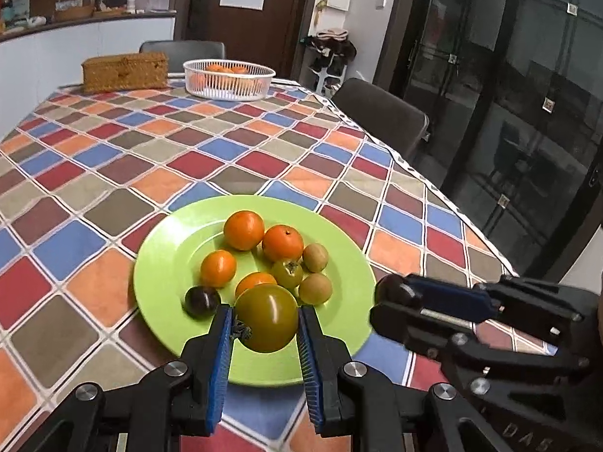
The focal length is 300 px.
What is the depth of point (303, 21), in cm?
181.7
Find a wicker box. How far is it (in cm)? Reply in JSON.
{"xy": [131, 71], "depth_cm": 68.8}
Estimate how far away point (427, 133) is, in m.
1.509
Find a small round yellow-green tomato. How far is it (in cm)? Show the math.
Position in the image: (266, 309)
Edges: (262, 284), (272, 351)
Size in pixels = √((272 - 262)² + (351 - 284)²) = 68 px
Actual size ≈ 2.6 cm
Distance from the camera = focal length · actual size / size in pixels = 300 · 2.6 / 68 = 11.5 cm
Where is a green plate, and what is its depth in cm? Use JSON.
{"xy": [171, 254], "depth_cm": 26.8}
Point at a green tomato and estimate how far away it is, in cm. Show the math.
Position in the image: (288, 272)
Edges: (273, 264), (301, 280)
Size in pixels = √((301 - 273)² + (280 - 264)²) = 32 px
Actual size ≈ 2.8 cm
Distance from the camera = focal length · actual size / size in pixels = 300 · 2.8 / 32 = 26.2 cm
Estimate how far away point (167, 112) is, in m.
0.599
